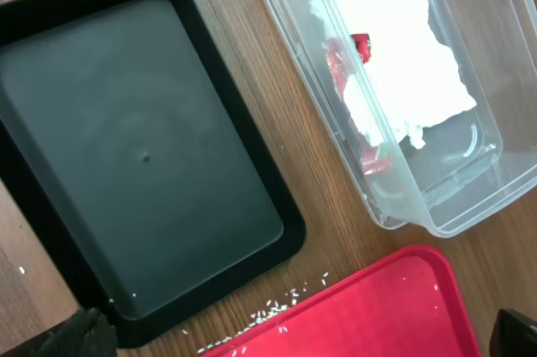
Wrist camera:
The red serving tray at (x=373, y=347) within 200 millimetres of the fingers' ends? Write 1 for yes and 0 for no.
0
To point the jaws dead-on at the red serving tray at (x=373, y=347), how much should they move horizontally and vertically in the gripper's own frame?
75 millimetres right / 261 millimetres down
